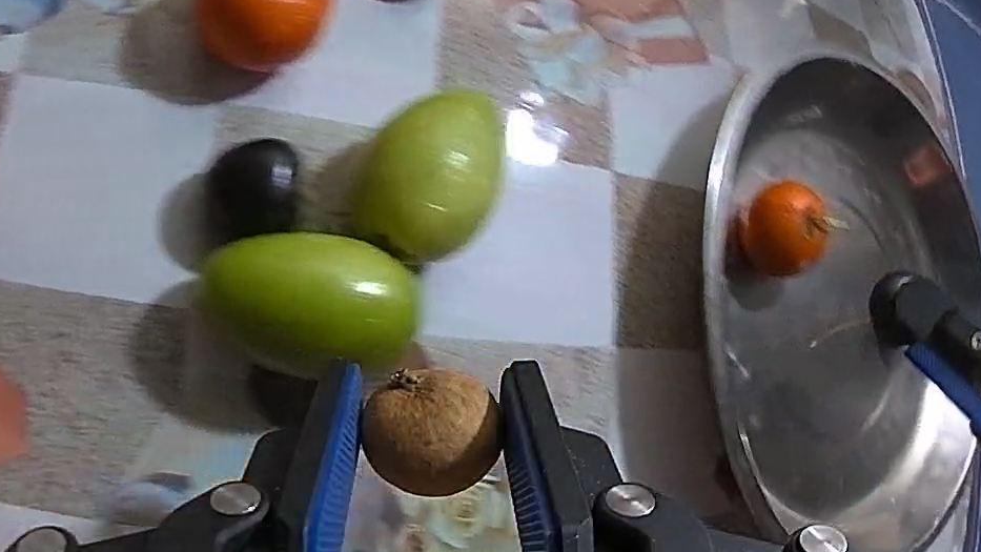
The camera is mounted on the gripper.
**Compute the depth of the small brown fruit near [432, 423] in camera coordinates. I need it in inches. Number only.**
4.3

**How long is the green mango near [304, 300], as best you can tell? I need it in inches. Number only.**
2.1

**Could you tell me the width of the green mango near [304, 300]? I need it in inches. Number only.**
1.4

